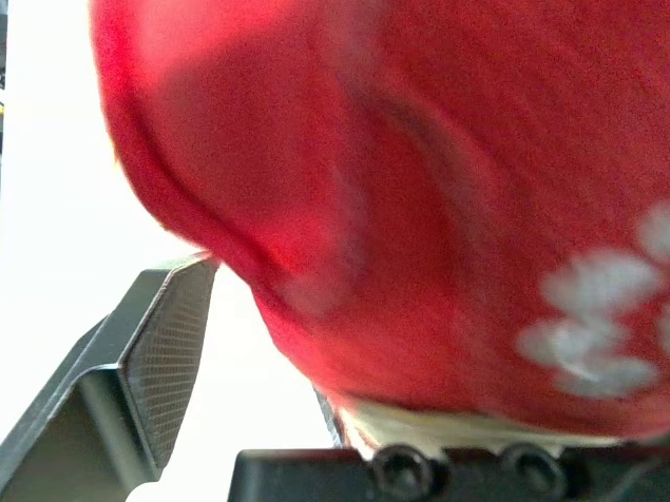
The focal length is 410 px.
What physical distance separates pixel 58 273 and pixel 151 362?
16.1 centimetres

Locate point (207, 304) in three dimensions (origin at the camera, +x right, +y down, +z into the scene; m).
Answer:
(-0.029, 0.012, 0.093)

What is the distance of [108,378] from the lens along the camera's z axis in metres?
0.062

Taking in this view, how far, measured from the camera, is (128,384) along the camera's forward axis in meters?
0.063

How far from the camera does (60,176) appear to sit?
8.61 inches

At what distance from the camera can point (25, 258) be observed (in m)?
0.198

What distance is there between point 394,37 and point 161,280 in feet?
0.185

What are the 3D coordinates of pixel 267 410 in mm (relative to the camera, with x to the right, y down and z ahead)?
(-25, 59, 153)

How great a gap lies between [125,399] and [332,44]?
0.062 meters

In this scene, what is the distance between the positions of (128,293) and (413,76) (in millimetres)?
60

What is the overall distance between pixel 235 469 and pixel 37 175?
23.3 centimetres

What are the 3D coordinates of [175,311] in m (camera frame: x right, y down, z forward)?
(-0.030, 0.011, 0.076)

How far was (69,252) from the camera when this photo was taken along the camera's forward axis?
0.652ft

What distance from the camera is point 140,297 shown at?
0.072 m

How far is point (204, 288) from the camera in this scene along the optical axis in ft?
0.300

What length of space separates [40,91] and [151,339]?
0.254m

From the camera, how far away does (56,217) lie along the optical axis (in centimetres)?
20.7

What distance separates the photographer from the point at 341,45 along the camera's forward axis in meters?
0.058
